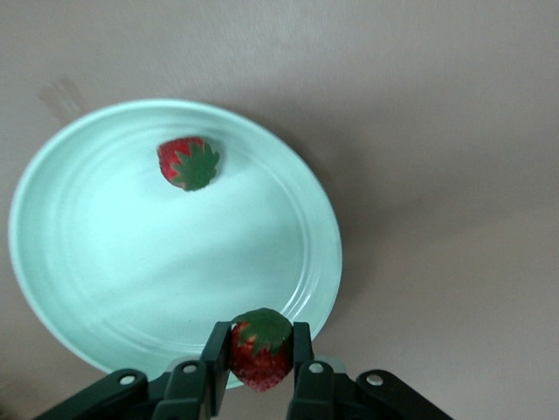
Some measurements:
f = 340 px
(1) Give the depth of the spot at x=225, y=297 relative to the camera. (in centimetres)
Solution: About 23.7 centimetres
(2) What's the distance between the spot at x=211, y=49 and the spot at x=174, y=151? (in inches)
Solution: About 2.5 inches
